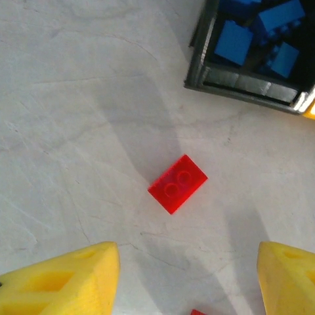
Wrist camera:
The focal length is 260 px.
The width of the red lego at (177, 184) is 3.2 cm.
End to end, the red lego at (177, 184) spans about 4.7 cm.
